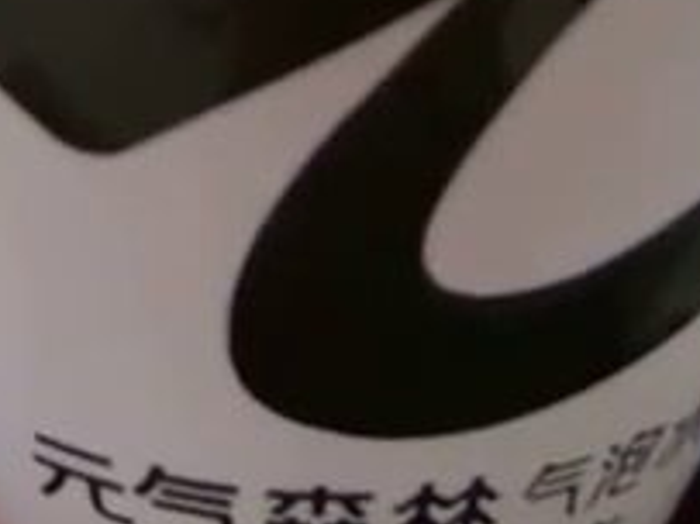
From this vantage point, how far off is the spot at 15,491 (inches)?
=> Approx. 2.7 inches
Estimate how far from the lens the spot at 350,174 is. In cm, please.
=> Approx. 5.0 centimeters
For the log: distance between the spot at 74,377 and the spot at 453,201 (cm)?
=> Approx. 2.2 centimeters
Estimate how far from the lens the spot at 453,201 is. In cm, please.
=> Approx. 5.2 centimeters
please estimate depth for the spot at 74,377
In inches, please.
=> Approx. 2.3 inches
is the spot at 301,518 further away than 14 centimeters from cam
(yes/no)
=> No
